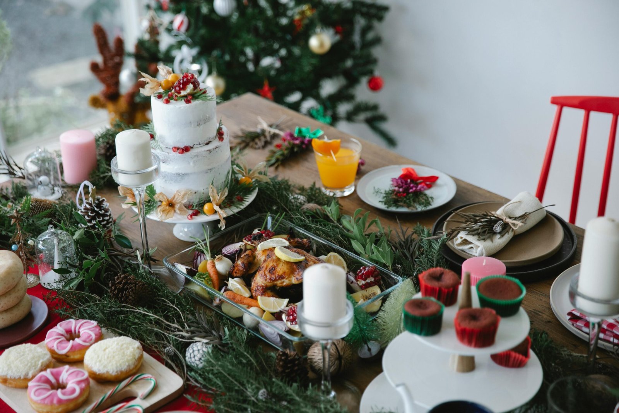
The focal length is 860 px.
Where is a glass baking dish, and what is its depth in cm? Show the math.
Pixel: (252, 318)
Edge pixels: (163, 263), (397, 285)
Apparent size = sqrt((397 - 163)^2 + (285 - 263)^2) = 235 px
Physical size: about 41.5 cm
Depth = focal length * physical size / apparent size = 860 * 41.5 / 235 = 151.9 cm
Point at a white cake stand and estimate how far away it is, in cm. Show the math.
Pixel: (199, 221)
Edge pixels: (147, 217), (254, 197)
Apparent size = sqrt((254 - 147)^2 + (217 - 197)^2) = 109 px
Physical size: about 21.7 cm
Depth = focal length * physical size / apparent size = 860 * 21.7 / 109 = 171.2 cm
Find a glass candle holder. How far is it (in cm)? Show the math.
Pixel: (139, 193)
Edge pixels: (134, 171), (149, 267)
Apparent size = sqrt((149 - 134)^2 + (267 - 171)^2) = 97 px
Physical size: about 16.9 cm
Depth = focal length * physical size / apparent size = 860 * 16.9 / 97 = 149.8 cm
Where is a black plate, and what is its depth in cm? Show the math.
Pixel: (522, 270)
Edge pixels: (432, 232), (572, 259)
Apparent size = sqrt((572 - 432)^2 + (259 - 232)^2) = 143 px
Physical size: about 26.0 cm
Depth = focal length * physical size / apparent size = 860 * 26.0 / 143 = 156.4 cm
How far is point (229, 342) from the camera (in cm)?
137.9
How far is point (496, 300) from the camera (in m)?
1.198
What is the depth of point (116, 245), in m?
1.675
